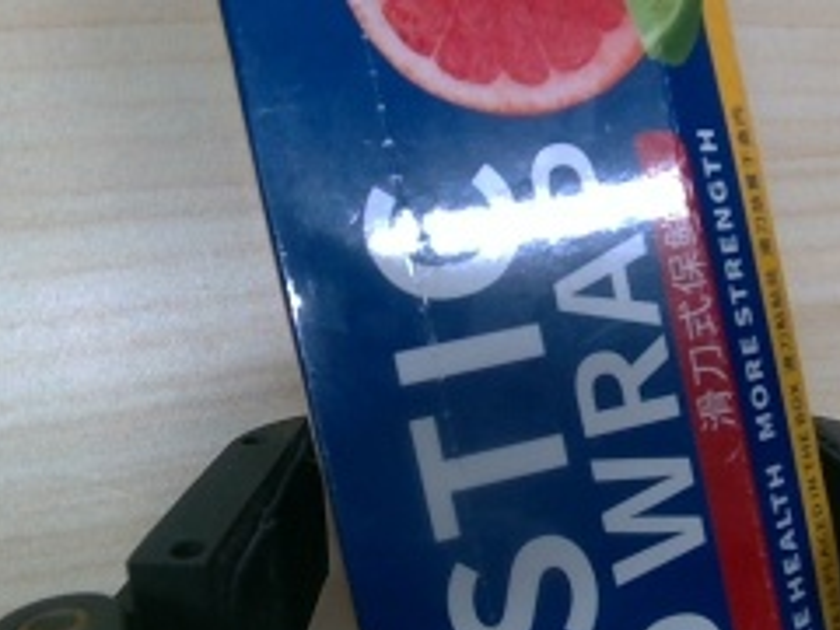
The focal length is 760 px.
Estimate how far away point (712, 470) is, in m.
0.071
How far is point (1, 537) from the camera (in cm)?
10.8
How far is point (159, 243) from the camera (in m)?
0.113
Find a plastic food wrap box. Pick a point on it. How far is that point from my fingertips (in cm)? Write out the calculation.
Where the fingertips would meet: at (544, 470), depth ≈ 11.4 cm
Plastic food wrap box: at (509, 148), depth ≈ 6.7 cm
Ahead = object depth - fingertip depth = 6.7 - 11.4 = -4.7 cm
Right of the fingertips ≈ -0.7 cm
Down from the fingertips ≈ -3.2 cm
Total distance = √(ahead² + right² + down²) = √((-4.7)² + (-0.7)² + (-3.2)²) = 5.7 cm
